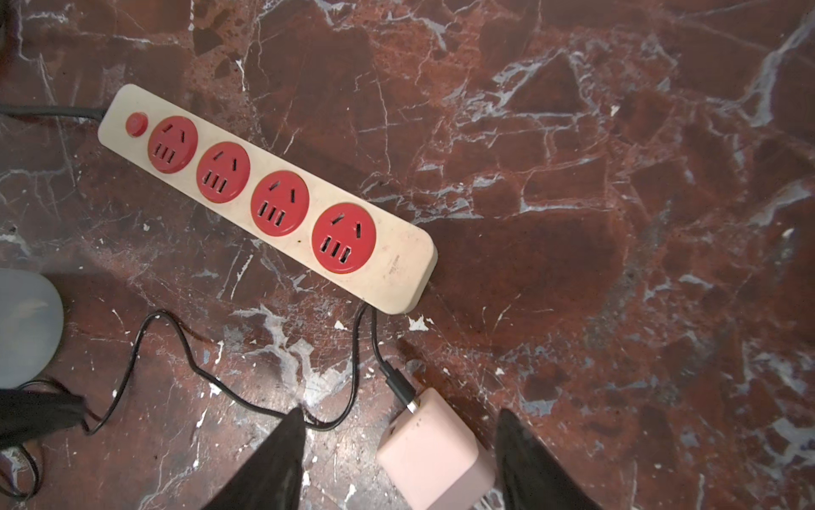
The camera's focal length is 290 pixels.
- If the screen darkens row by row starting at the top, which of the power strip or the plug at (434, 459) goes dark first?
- the power strip
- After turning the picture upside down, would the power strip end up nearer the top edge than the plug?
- no
